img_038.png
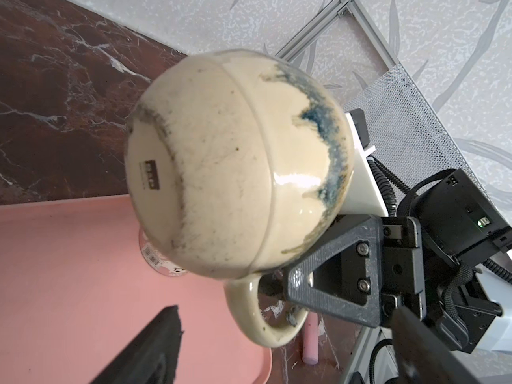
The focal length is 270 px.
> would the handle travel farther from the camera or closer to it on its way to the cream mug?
Closer
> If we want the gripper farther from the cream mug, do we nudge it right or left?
Right
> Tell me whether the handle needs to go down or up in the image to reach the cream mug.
Up
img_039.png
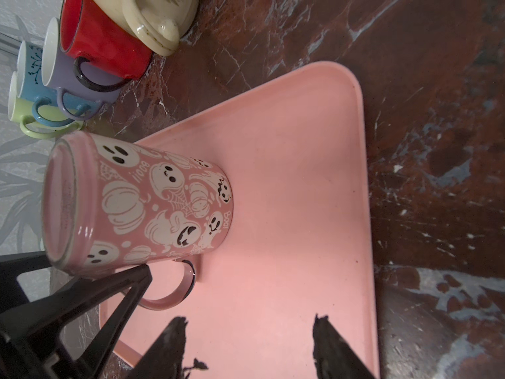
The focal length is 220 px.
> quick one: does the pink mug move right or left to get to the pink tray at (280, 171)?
Right
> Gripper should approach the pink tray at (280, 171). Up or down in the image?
Up
